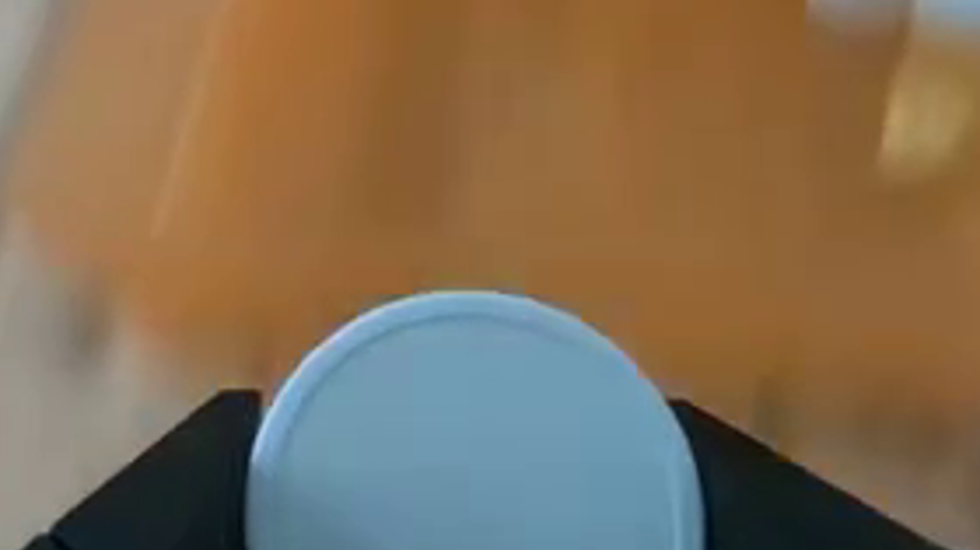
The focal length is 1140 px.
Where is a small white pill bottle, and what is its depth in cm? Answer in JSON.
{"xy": [470, 534], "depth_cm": 8.9}
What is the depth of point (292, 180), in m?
0.339
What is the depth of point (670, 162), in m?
0.321
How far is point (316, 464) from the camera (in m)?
0.091
